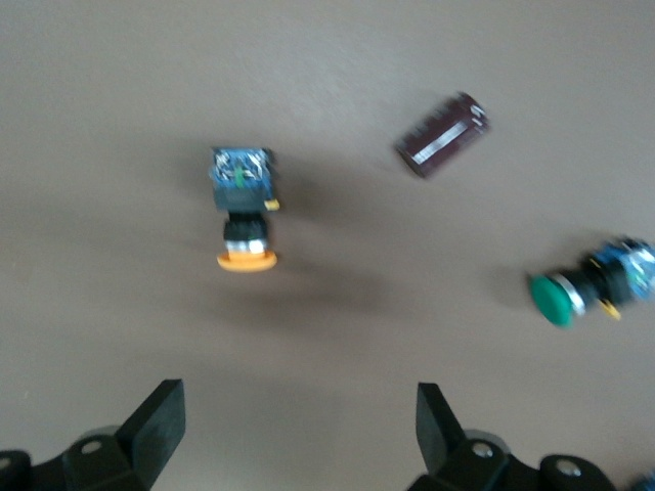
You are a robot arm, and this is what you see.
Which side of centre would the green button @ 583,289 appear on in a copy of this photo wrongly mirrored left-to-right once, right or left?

Left.

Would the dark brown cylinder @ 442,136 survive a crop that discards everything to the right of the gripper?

No.

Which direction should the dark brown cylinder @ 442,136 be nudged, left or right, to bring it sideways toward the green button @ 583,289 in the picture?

Right.

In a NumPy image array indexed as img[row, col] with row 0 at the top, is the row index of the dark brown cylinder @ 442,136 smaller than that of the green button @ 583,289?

Yes.

